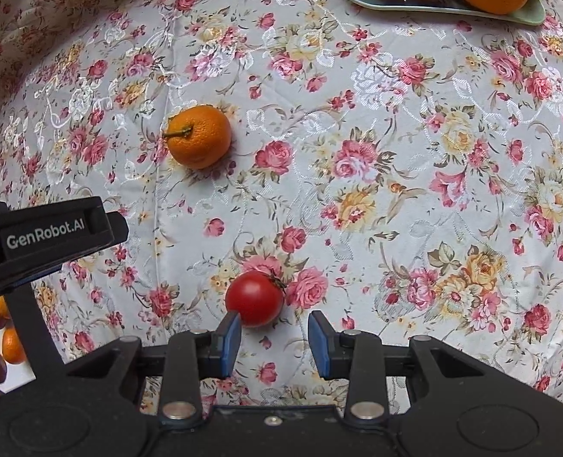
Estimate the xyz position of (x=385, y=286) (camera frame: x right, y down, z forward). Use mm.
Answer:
(64, 35, 190)

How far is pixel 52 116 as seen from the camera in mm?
258

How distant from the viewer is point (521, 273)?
0.169 metres

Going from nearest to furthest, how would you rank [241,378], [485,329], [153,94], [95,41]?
[485,329] < [241,378] < [153,94] < [95,41]

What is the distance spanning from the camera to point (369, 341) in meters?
0.088

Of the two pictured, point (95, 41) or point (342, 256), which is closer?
point (342, 256)

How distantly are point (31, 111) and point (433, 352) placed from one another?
418mm

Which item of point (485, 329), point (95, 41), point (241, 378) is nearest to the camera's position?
point (485, 329)

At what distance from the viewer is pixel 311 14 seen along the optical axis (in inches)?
8.14

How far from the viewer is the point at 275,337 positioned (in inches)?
7.97

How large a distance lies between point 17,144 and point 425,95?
0.414 metres

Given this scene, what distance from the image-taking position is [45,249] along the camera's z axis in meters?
0.079

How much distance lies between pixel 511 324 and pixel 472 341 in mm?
31

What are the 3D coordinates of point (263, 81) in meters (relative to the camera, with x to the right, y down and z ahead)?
(-0.013, -0.105, 0.211)

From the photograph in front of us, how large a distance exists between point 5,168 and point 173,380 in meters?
0.390

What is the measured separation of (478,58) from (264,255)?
21.3 centimetres

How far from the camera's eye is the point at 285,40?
0.687 ft

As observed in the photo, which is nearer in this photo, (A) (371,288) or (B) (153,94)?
(A) (371,288)

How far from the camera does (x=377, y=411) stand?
2.13 inches

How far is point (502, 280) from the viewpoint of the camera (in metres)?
0.173

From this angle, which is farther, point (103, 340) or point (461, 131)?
point (103, 340)

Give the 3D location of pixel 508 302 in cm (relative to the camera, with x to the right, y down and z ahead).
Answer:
(15.2, 4.7, 17.1)

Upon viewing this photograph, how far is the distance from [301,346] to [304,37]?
218mm
